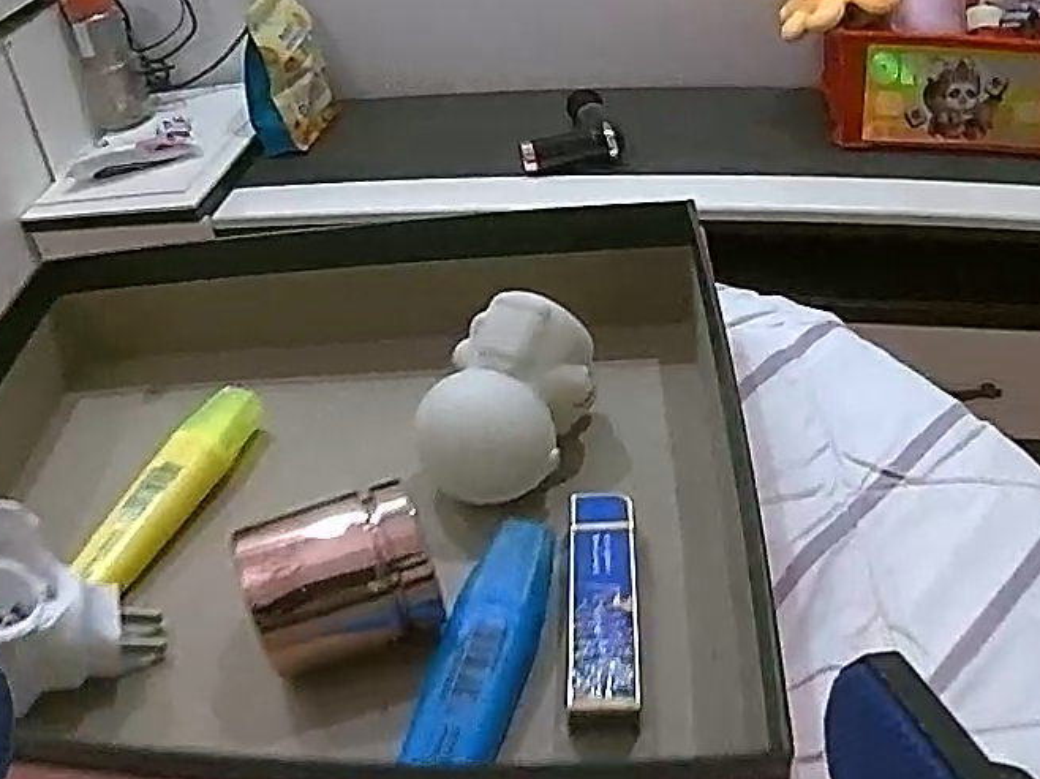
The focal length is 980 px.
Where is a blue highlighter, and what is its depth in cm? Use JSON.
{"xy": [497, 624], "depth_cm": 26.5}
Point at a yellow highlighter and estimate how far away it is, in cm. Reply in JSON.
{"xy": [225, 424], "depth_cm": 35.6}
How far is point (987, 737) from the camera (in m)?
0.22
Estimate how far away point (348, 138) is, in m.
1.36
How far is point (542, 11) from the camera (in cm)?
132.4
